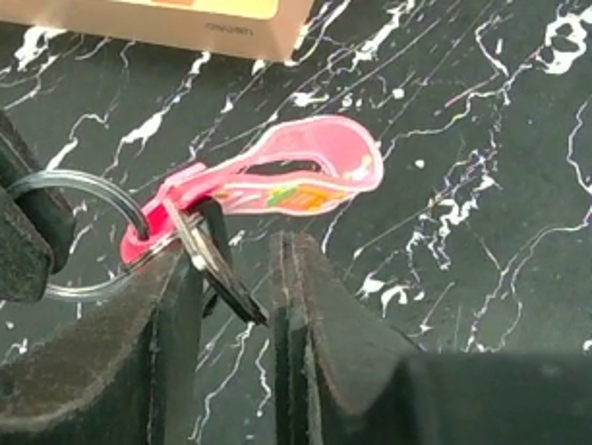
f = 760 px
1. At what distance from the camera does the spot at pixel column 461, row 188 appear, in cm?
40.3
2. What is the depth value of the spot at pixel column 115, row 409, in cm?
6.8
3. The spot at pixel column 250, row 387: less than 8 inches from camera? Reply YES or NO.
NO.
